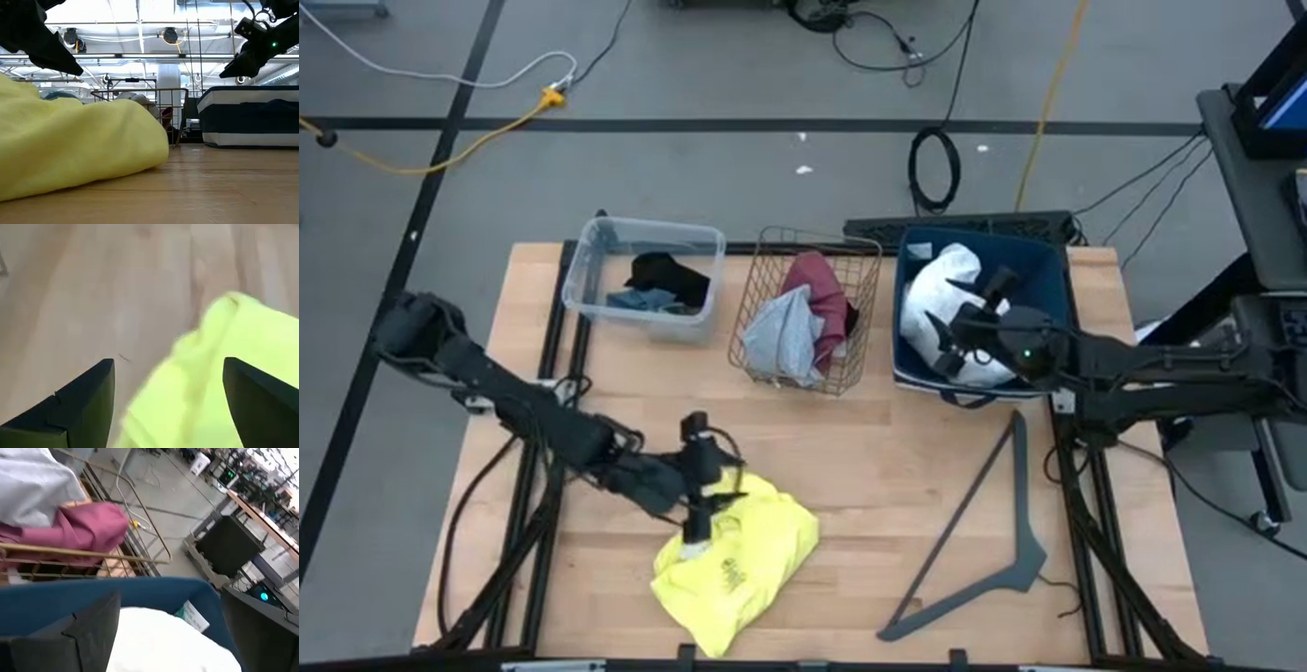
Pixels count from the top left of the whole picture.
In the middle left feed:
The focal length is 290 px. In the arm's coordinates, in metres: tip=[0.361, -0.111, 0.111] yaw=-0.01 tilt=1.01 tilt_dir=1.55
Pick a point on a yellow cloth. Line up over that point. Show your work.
Yellow cloth: at (279, 359)
Going straight down, the gripper lands at: (157, 424)
Gap right in the image ≈ 0.077 m
Gap up in the image ≈ 0.036 m
Image right, in the arm's axes = (cos(yaw), sin(yaw)) = (cos(-0.01), sin(-0.01)) = (1.000, -0.010)
Image up, in the arm's axes = (-sin(yaw), cos(yaw)) = (0.010, 1.000)
Move = gap right × image right + gap up × image up = 0.077 × (1.000, -0.010) + 0.036 × (0.010, 1.000) = (0.077, 0.035) m
Target = tip + move = (0.361, -0.111) + (0.077, 0.035) = (0.438, -0.076) m
Length of the move = √(0.077² + 0.035²) = 0.085 m
Lined up already (within 0.02 m)? 0.085 ≥ 0.02, so no
